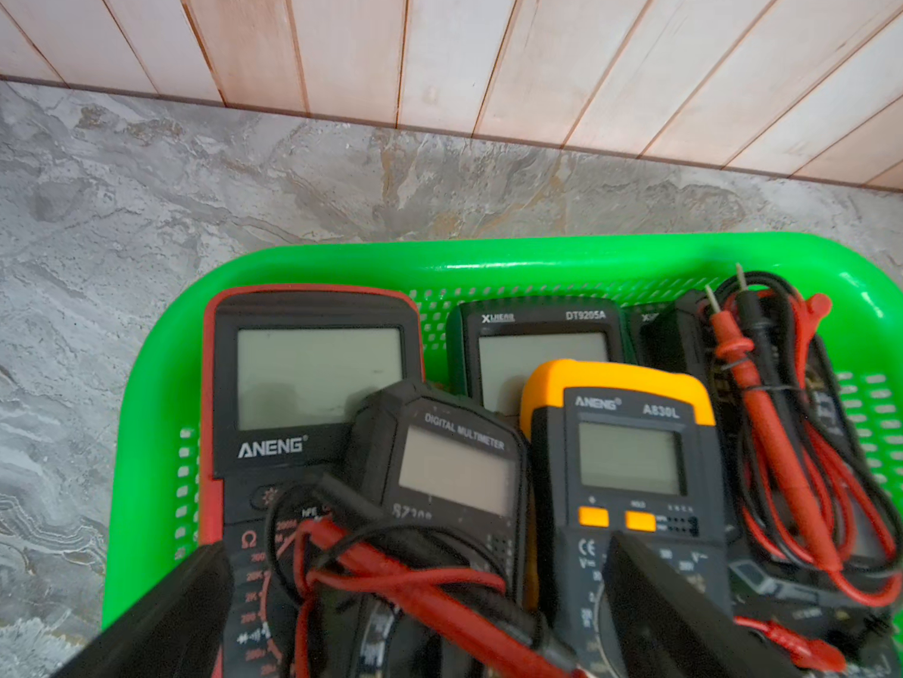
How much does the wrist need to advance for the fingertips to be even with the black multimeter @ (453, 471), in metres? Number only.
0.037
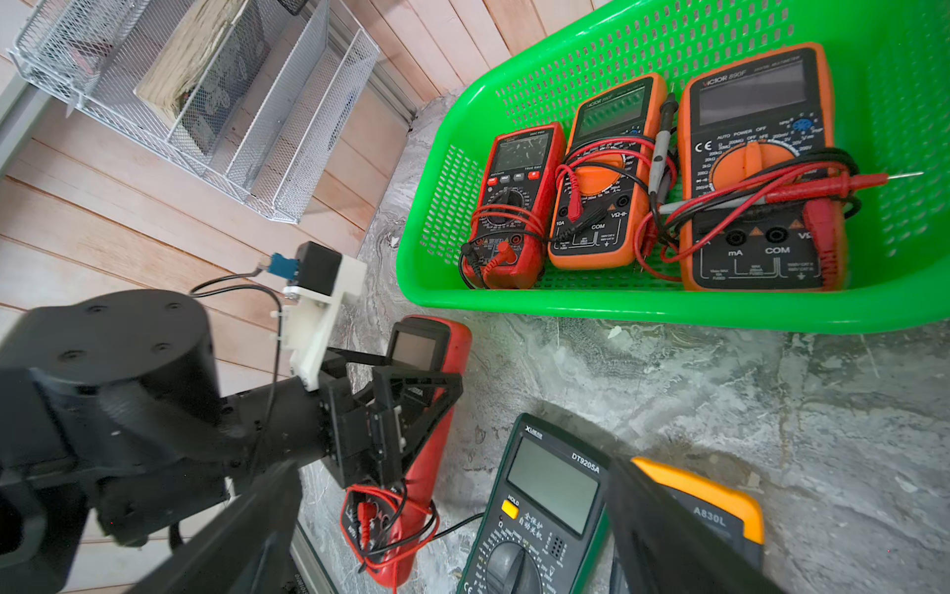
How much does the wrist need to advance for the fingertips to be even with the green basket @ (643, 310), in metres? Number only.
0.099
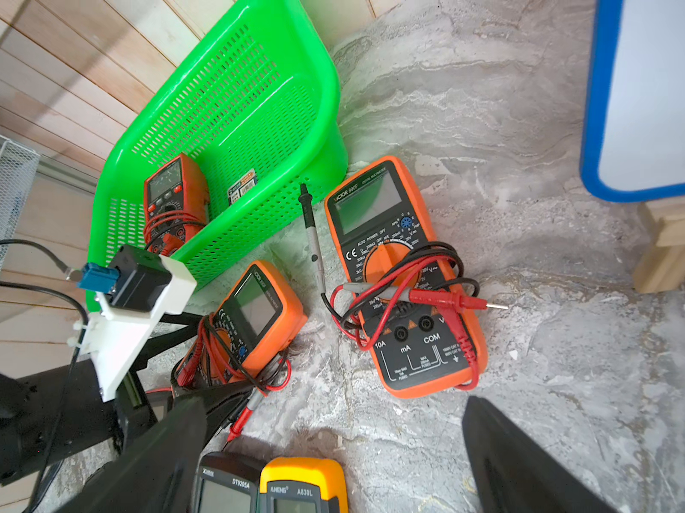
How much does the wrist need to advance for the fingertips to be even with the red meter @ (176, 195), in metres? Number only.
0.306
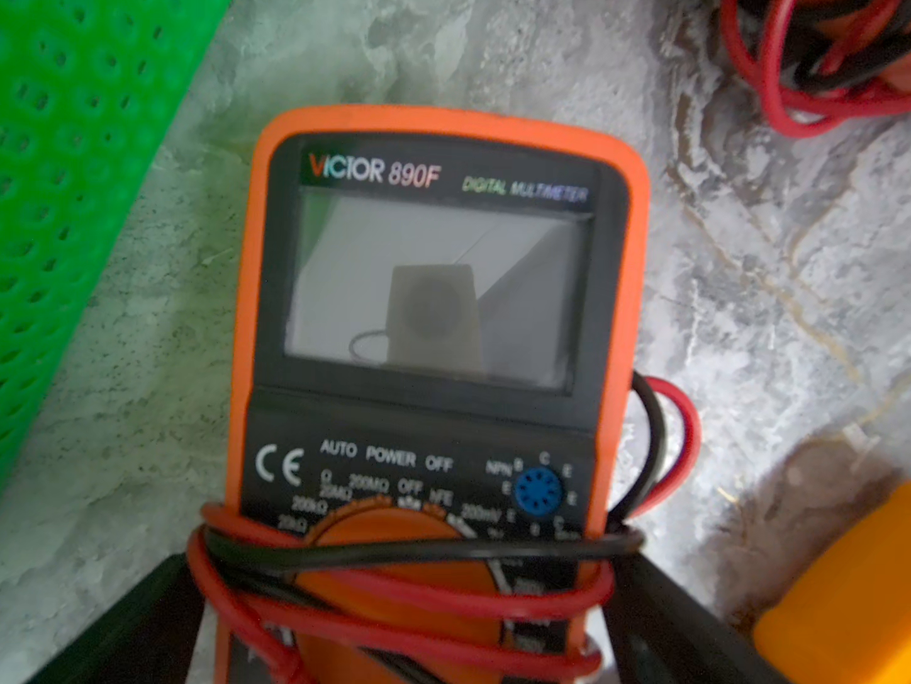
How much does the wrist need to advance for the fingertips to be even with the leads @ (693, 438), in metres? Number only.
0.025
